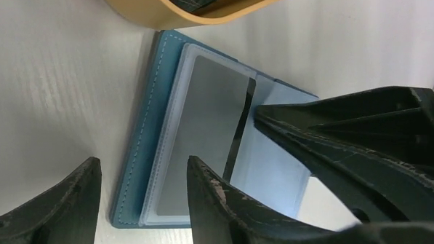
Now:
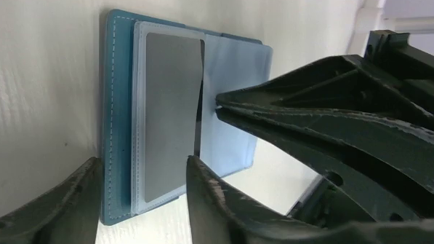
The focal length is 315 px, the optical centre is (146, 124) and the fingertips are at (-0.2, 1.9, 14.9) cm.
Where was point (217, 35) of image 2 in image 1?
[270, 79]
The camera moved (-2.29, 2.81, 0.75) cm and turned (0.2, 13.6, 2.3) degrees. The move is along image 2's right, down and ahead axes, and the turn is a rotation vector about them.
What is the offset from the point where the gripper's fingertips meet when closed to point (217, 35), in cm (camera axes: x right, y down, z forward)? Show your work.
Match in image 1: (270, 79)
Lens distortion: small
Without the rotation = (270, 79) rotated by (-0.2, -13.6, -2.3) degrees = (188, 80)
Disparity in y = 80 − 35 = 45 px
Pixels from centre = 80 − 124 = -44 px
Depth = (focal length × move down − pixels from centre × move ahead) ÷ disparity = (315 × 2.81 − (-44) × 0.75) ÷ 45 = (885.15 − (-33)) ÷ 45 = 918.15 ÷ 45 = 20.4 cm
Right of the camera = (x − centre x) × depth ÷ focal length = (217 − 146) × 20.4 ÷ 315 = 4.6 cm
Down from the camera = (y − centre y) × depth ÷ focal length = (35 − 124) × 20.4 ÷ 315 = -5.8 cm
Offset = (right, down, depth) − fingertips = (4.6, -5.8, 20.4) − (-0.2, 1.9, 14.9) = (4.8, -7.7, 5.5) cm
Between the fingers? no
